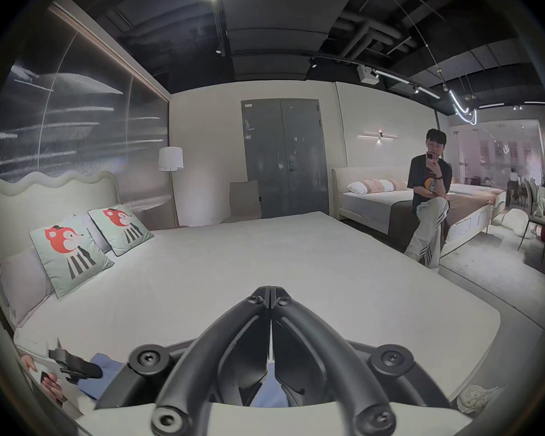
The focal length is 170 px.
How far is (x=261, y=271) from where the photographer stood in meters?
0.613

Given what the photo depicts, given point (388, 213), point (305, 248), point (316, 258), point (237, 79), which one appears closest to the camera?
point (316, 258)

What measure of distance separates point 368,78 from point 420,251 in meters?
3.692

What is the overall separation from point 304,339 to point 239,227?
120.1 cm

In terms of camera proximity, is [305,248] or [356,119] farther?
[356,119]

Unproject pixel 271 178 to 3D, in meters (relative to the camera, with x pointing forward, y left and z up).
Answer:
(2.942, 0.017, 0.687)

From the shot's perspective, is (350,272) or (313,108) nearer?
(350,272)

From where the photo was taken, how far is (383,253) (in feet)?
2.007

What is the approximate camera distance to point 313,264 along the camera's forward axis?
0.620 metres

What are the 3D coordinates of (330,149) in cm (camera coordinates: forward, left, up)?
(293.8, -106.8, 126.0)

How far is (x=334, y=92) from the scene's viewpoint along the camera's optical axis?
8.835 ft

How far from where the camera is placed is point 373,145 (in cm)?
296.9

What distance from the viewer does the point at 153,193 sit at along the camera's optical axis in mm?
2094

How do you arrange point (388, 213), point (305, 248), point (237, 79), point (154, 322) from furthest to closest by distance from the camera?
point (237, 79), point (388, 213), point (305, 248), point (154, 322)

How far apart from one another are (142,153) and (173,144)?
90.2 centimetres

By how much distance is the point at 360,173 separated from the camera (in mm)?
2858

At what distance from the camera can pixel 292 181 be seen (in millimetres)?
2997

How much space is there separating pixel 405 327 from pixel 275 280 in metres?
0.412

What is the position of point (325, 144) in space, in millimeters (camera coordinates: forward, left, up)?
(2912, -970, 1341)

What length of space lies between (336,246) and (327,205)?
99.96 inches

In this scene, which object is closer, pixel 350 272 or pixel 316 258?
pixel 350 272

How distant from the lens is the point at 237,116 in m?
2.648

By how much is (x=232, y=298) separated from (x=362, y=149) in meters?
3.516
